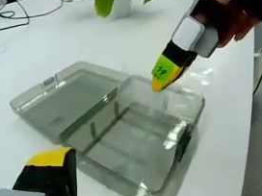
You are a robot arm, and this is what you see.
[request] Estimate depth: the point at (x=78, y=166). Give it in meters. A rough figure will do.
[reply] ~0.23 meters
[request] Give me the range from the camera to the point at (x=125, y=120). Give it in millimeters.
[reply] ~297 millimeters
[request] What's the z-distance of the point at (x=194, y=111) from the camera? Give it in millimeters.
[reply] ~266 millimeters
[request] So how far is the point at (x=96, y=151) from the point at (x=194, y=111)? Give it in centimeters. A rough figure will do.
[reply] ~14 centimeters
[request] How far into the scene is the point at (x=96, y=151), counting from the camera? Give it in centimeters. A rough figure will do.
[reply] ~25 centimeters
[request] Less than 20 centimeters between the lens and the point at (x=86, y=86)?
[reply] no
